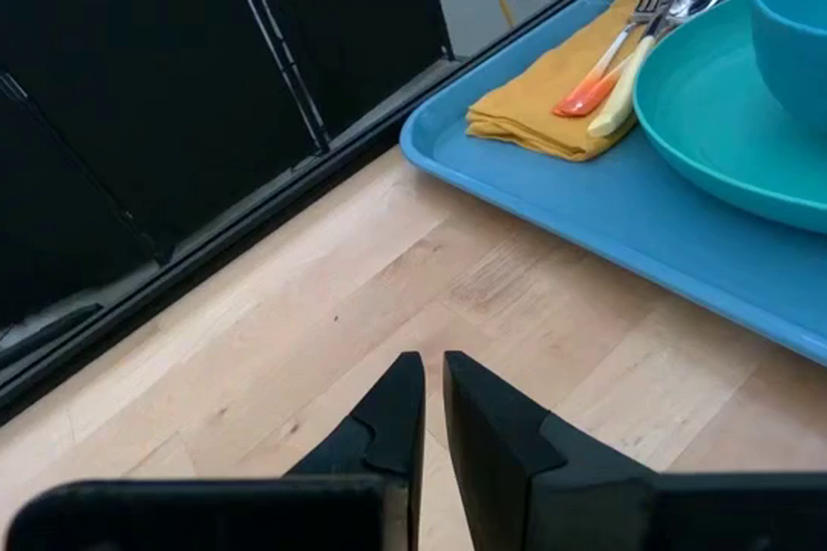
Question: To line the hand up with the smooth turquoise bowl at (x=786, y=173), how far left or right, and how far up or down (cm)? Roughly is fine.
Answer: 20cm right; 2cm up

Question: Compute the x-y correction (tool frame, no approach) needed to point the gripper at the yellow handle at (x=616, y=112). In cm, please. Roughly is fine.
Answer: 14cm right; 5cm up

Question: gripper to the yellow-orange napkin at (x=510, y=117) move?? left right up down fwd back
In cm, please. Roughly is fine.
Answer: 8cm right; 4cm up; 29cm forward

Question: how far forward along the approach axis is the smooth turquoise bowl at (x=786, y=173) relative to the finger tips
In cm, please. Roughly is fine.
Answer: 16cm

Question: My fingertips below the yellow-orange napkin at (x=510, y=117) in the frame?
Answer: yes

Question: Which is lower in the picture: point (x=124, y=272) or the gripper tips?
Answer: the gripper tips

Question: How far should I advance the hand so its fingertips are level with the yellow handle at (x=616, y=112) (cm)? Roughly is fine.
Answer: 24cm

